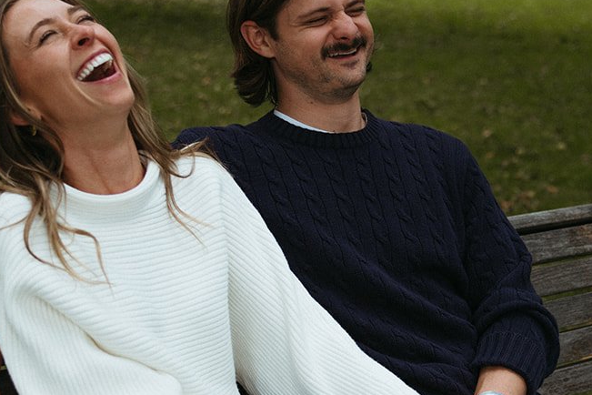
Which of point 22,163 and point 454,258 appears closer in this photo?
point 22,163

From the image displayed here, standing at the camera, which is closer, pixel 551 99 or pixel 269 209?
pixel 269 209

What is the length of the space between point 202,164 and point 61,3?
0.41 metres

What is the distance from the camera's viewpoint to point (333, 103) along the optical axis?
3008 millimetres

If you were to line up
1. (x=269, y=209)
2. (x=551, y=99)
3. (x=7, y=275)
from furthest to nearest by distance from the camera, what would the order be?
(x=551, y=99) > (x=269, y=209) > (x=7, y=275)

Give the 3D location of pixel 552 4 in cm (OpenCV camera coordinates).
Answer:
(398, -301, 2150)

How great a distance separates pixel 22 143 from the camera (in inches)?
102

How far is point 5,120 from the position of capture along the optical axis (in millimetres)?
2592

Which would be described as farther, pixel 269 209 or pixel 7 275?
pixel 269 209

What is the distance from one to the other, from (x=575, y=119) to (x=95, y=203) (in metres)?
8.54

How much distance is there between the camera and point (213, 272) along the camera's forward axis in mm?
2631

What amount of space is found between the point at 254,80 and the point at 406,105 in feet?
26.9

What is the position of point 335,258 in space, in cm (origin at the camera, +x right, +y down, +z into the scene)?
(8, 12, 287)

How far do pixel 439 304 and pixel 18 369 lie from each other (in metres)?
0.97

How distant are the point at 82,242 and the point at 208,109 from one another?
8.30 meters

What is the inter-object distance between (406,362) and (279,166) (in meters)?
0.49

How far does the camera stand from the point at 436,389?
9.42 ft

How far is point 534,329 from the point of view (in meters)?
3.00

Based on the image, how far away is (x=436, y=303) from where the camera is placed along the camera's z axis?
300cm

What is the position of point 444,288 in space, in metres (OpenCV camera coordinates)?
(0.32, 0.20, 3.02)

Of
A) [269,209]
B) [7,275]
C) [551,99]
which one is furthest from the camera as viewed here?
[551,99]

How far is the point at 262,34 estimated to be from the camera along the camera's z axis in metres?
3.02

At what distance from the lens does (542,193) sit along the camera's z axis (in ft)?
27.2
